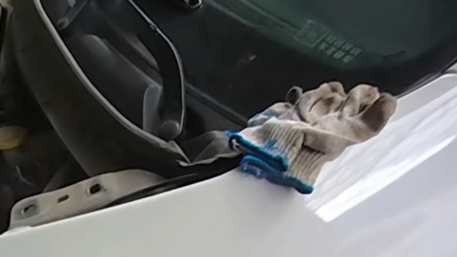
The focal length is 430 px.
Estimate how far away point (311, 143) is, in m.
0.411
